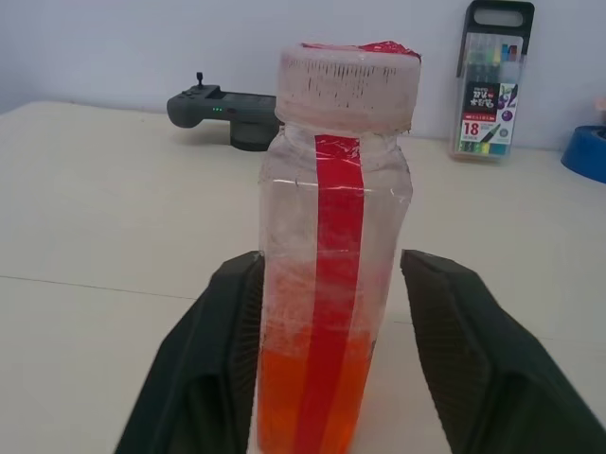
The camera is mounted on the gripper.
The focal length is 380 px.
### Compared with 4 cm, is the white cap near (x=356, y=89) narrower? Return a boolean.
True

### how far and which way, in camera directions (left/right, up/down, forward/back), is the white cap near (x=356, y=89) from the bottle near (x=337, y=188)?
Right by 0.4 cm, up by 2.2 cm, back by 0.6 cm.

